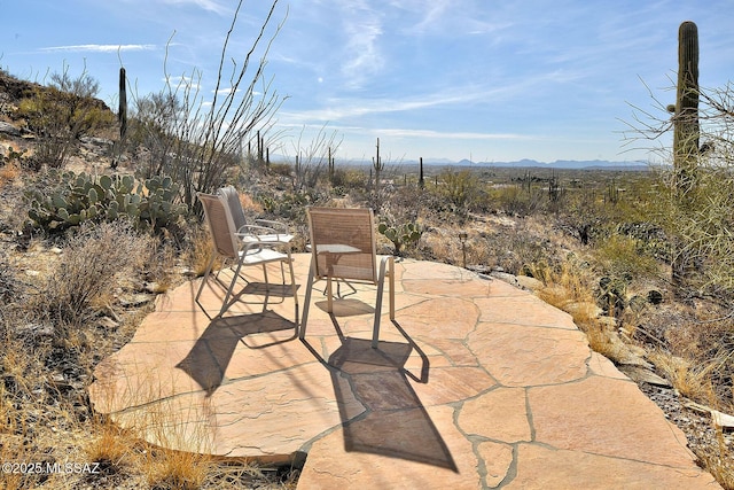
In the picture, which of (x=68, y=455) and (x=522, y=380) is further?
(x=522, y=380)

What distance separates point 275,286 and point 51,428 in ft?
9.36

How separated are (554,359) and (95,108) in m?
18.0

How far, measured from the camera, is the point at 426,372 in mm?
3117

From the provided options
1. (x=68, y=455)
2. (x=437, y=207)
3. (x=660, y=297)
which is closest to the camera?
(x=68, y=455)

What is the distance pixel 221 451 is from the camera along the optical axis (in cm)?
227

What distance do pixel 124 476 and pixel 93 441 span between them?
0.98ft

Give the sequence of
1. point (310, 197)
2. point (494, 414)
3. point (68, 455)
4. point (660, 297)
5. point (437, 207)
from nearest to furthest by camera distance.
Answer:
point (68, 455)
point (494, 414)
point (660, 297)
point (310, 197)
point (437, 207)

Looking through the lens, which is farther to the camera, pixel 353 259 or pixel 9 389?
pixel 353 259

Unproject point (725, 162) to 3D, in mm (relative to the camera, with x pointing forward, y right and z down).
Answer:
(3609, 2712, -625)

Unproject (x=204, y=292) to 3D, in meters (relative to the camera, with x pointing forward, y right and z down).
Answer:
(4.78, -1.63, 0.47)

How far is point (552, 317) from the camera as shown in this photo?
411cm

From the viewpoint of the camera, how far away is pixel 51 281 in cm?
373

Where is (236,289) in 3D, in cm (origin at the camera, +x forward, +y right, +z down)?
(495, -135, 46)

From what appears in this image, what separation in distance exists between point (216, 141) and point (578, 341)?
20.0 ft

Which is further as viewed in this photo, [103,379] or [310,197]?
[310,197]

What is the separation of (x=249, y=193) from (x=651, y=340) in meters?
9.53

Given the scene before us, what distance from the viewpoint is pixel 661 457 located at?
2.23 m

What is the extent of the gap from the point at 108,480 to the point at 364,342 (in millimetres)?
1936

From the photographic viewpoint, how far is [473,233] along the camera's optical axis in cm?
1075

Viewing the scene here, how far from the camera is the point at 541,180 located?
112 ft

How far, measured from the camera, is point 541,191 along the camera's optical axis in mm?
18578

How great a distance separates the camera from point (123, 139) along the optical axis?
47.1 ft
